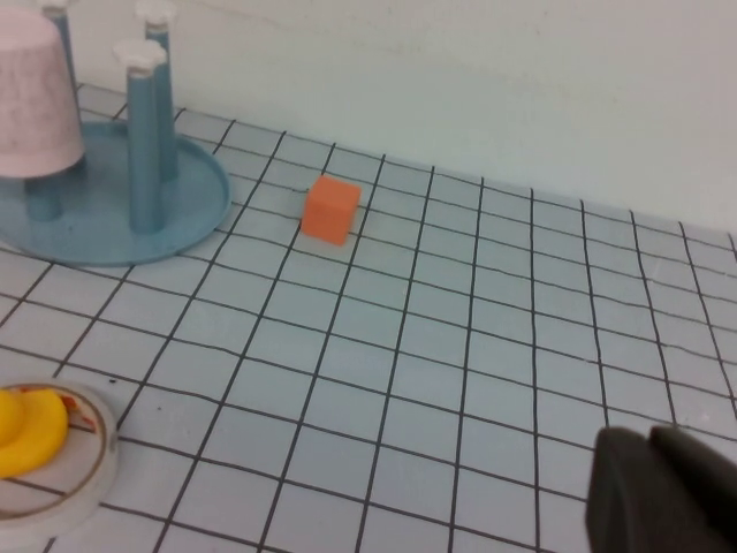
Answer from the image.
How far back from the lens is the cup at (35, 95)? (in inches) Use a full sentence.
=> The camera is separated from the cup at (35, 95) by 16.6 in.
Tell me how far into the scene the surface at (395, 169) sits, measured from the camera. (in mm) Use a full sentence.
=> Measured from the camera, the surface at (395, 169) is 650 mm away.
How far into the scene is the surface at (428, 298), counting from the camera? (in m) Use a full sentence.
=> In this image, the depth of the surface at (428, 298) is roughly 0.524 m.
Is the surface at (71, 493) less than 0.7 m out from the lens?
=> Yes
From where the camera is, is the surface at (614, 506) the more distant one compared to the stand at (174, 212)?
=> No
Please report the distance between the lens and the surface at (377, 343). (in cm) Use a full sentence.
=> The distance from the camera to the surface at (377, 343) is 47.8 cm.
